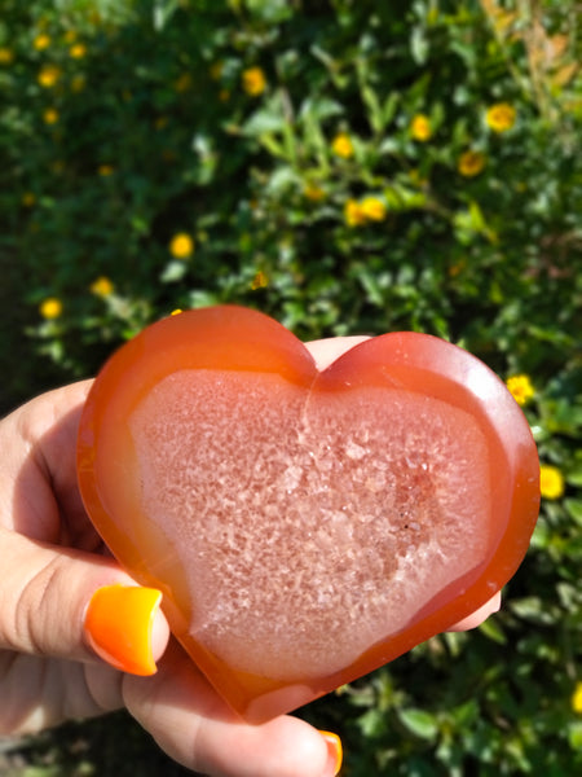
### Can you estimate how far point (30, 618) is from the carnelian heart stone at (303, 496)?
5.3cm

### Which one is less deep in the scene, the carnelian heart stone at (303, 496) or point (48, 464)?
The carnelian heart stone at (303, 496)

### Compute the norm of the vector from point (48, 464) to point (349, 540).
7.2cm

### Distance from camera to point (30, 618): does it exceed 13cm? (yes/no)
Yes

